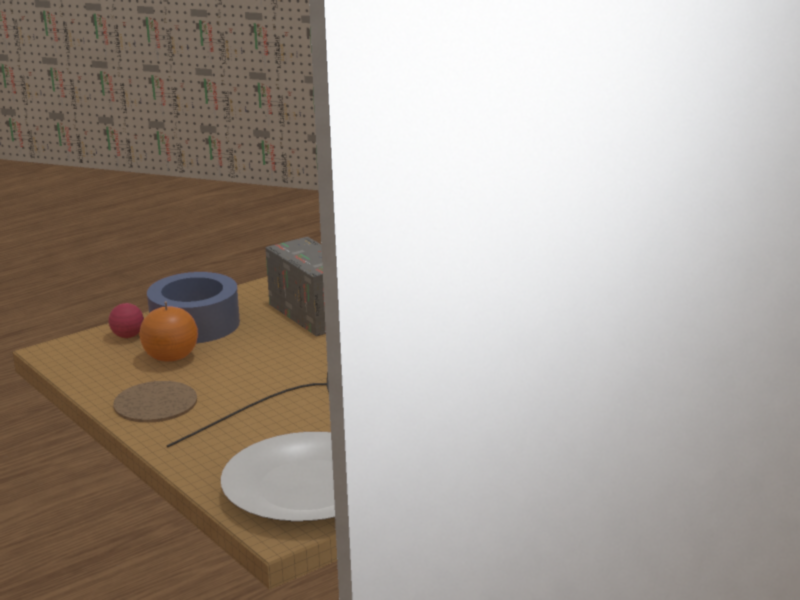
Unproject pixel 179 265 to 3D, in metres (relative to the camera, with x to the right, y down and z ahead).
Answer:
(-0.666, -0.104, 4.419)

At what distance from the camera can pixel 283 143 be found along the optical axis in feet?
16.353

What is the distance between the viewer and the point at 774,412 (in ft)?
4.845

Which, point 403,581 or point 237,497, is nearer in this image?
point 403,581

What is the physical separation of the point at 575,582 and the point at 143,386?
56.5 cm

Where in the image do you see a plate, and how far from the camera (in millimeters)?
(284, 477), 1466 millimeters

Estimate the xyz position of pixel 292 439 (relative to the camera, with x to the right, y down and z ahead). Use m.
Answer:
(-0.111, 0.144, 1.516)

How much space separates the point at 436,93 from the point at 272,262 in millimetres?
777

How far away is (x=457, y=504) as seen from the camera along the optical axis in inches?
48.63

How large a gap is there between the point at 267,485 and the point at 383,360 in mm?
368

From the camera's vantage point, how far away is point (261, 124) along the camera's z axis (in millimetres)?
4985

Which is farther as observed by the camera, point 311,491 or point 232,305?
point 232,305

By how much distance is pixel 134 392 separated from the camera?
5.397ft

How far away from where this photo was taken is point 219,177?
5.124 metres

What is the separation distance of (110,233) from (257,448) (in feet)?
10.813

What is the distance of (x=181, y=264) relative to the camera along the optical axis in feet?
14.520

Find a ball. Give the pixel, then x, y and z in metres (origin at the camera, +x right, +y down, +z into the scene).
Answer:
[125, 320], at (-0.330, 0.025, 1.761)

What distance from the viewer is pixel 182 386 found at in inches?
65.18

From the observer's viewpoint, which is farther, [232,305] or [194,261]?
[194,261]
